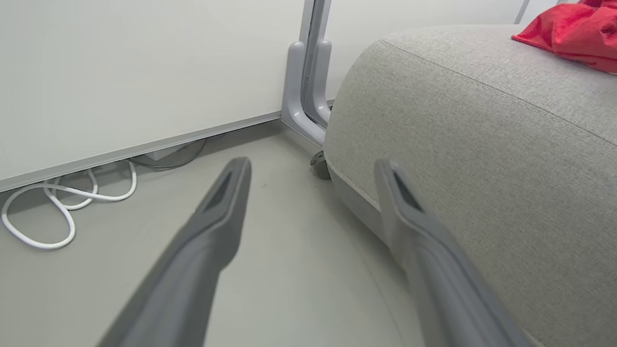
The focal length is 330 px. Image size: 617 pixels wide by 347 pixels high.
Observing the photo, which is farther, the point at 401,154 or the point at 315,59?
the point at 315,59

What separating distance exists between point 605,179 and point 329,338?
359 mm

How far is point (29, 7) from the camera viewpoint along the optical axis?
0.38 m

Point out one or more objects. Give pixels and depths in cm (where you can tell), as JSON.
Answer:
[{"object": "coiled white cable", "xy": [62, 208]}, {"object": "grey post", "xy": [310, 73], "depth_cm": 73.7}]

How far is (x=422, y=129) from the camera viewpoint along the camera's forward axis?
0.38m

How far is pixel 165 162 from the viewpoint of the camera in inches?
26.08

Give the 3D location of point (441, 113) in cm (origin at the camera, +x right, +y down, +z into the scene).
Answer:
(15.1, -6.8, 36.1)

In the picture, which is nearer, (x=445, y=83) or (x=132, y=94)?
(x=445, y=83)

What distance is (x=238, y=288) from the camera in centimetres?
48.5

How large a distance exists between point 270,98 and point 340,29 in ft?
0.74

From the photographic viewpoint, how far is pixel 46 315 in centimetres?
42.0

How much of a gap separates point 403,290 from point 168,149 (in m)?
0.51

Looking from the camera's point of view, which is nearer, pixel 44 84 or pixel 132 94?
pixel 44 84

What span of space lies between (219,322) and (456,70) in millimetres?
430

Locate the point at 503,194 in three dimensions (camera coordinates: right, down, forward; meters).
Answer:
(0.197, 0.021, 0.324)

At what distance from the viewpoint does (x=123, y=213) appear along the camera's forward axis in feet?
1.83

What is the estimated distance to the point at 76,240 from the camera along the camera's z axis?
50.7cm

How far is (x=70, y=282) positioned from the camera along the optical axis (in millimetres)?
457
